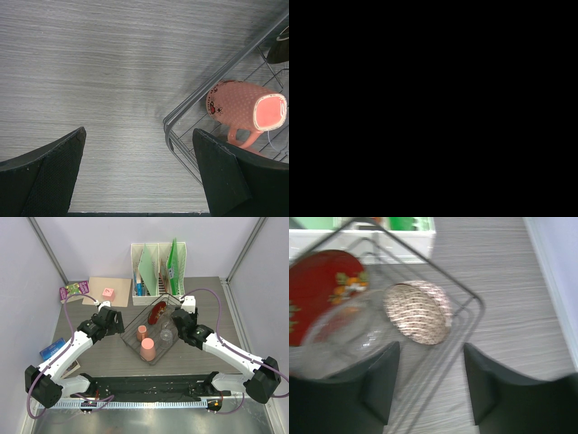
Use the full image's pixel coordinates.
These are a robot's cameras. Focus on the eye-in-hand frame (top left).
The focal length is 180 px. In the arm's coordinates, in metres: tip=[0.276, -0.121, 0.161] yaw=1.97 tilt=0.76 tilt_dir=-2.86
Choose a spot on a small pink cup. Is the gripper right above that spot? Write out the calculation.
Small pink cup: pixel (244, 111)
Spot straight below the gripper: (131, 109)
Gap right in the image ≈ 0.129 m
Gap up in the image ≈ 0.008 m
Image right, in the arm's axes = (cos(yaw), sin(yaw)) = (cos(1.97), sin(1.97)) = (-0.389, 0.921)
Image up, in the arm's axes = (-sin(yaw), cos(yaw)) = (-0.921, -0.389)
Move = gap right * image right + gap up * image up = 0.129 * (-0.389, 0.921) + 0.008 * (-0.921, -0.389) = (-0.058, 0.116) m
New position = tip + move = (0.276, -0.121) + (-0.058, 0.116) = (0.218, -0.005) m
Distance to move = sqrt((-0.058)^2 + 0.116^2) = 0.130 m
Lined up (within 0.02 m)? 0.130 >= 0.02, so no
